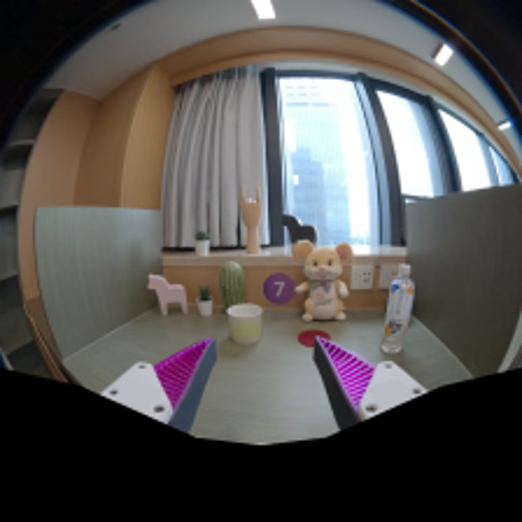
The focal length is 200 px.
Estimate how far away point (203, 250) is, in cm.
78.4
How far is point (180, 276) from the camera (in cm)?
80.8
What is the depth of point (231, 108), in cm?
97.7
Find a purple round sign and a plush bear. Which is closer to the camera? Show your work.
Purple round sign: at (280, 290), depth ≈ 73.1 cm
Plush bear: at (322, 264), depth ≈ 59.9 cm
Depths: 59.9 < 73.1
Closer: plush bear
